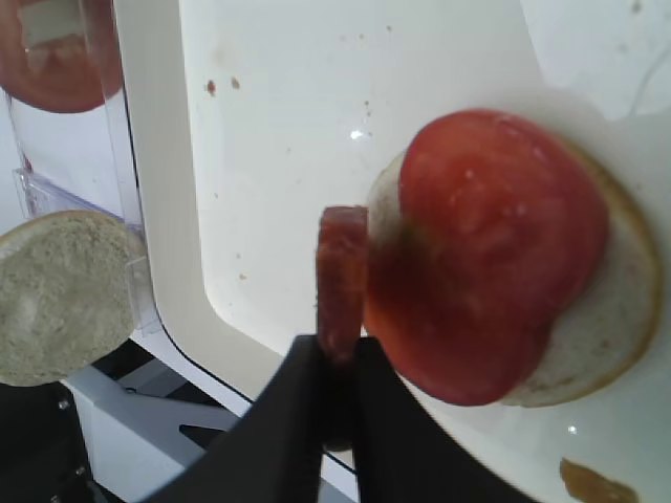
I'd like the distance from the camera to the meat patty at column 343, row 284. No need to be exact. Don't use digits.

one hundred twelve millimetres

For this image, determine the depth of the tray at column 305, row 137. No need to be exact. Don't use digits.

one hundred ninety millimetres

Which sits in front relative to the camera, the tomato slice at column 488, row 257 or pixel column 13, row 70?

the tomato slice at column 488, row 257

Tell me the distance from the viewpoint to pixel column 63, row 315. No need to be exact. Don't use digits.

two hundred sixty-one millimetres

Estimate the true distance between the meat patty at column 343, row 284 and pixel column 63, row 315. No need to be exact. Don't use digits.

two hundred six millimetres

How far away from the viewer does pixel column 122, row 286 sit? No need to be exact. Don't use digits.

two hundred eighty millimetres

